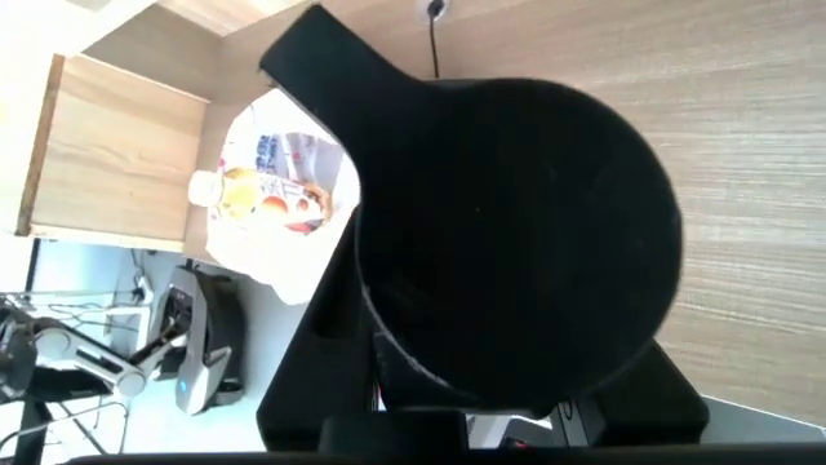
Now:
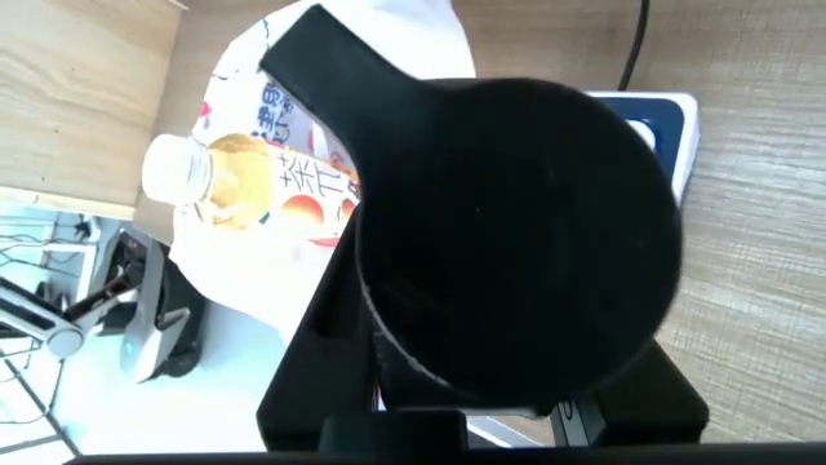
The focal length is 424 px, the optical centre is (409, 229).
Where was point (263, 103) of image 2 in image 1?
[258, 155]
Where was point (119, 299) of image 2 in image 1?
[172, 343]
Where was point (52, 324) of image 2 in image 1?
[120, 369]
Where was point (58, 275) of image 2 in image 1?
[118, 338]
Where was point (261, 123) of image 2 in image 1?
[258, 166]
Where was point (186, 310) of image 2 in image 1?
[228, 349]
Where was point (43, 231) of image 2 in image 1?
[105, 300]
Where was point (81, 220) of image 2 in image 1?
[136, 286]
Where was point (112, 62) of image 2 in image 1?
[163, 144]
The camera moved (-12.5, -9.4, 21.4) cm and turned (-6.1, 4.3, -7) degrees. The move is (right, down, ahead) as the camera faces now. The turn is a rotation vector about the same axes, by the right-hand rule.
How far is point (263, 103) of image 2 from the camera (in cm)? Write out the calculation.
In image 1: (258, 155)
Lens distortion: small
Corrected for the turn = (258, 155) rotated by (6.1, -4.3, 7) degrees = (230, 83)
Parallax in x = 230 - 263 = -33 px
Pixels from centre = 230 - 409 = -179 px
Depth = (focal length * move right - pixels from centre * move ahead) / parallax = (424 * (-12.5) - (-179) * 21.4) / (-33) = (-5300 - (-3830.6)) / (-33) = -1469.4 / (-33) = 44.5 cm
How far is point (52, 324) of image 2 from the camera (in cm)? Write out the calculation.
In image 1: (120, 369)
Lens distortion: small
Corrected for the turn = (120, 369) rotated by (6.1, -4.3, 7) degrees = (66, 288)
Parallax in y = 288 - 324 = -36 px
Pixels from centre = 288 - 229 = 59 px
Depth = (focal length * move down - pixels from centre * move ahead) / parallax = (424 * (-9.4) - 59 * 21.4) / (-36) = (-3985.6 - 1262.6) / (-36) = -5248.2 / (-36) = 145.8 cm
